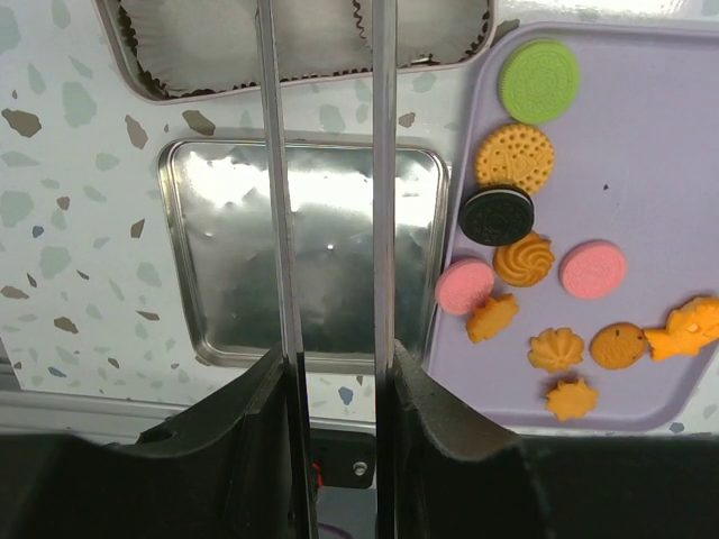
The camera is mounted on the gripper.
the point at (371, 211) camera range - 29.9 cm
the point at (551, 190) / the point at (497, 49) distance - 9.6 cm
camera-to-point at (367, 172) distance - 28.6 cm
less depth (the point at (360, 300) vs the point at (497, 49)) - The point at (497, 49)
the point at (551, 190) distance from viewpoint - 28.6 cm
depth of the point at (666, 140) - 26.9 cm
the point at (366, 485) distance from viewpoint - 43.5 cm
